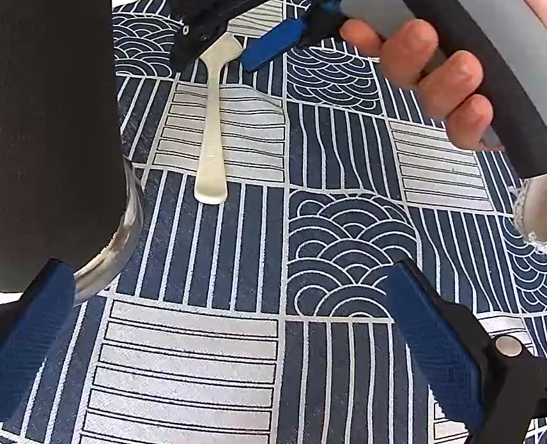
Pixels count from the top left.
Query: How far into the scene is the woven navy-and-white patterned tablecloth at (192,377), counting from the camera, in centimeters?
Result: 15.0 cm.
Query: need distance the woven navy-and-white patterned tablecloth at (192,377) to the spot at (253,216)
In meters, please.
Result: 0.086 m.
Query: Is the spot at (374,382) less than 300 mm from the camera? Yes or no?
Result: Yes.
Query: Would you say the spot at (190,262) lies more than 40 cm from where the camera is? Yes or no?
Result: No.
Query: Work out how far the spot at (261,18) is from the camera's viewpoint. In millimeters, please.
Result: 306 mm.
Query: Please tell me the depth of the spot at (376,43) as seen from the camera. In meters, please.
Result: 0.138 m.
